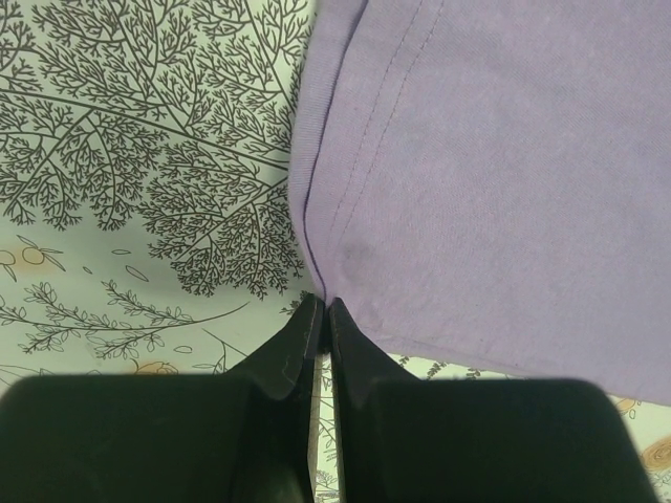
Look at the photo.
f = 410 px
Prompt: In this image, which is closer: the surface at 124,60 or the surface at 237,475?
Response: surface at 237,475

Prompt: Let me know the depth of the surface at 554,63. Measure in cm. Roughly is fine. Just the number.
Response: 13

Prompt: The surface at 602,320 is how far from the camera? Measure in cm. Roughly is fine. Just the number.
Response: 19

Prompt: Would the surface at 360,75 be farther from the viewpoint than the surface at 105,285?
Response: no

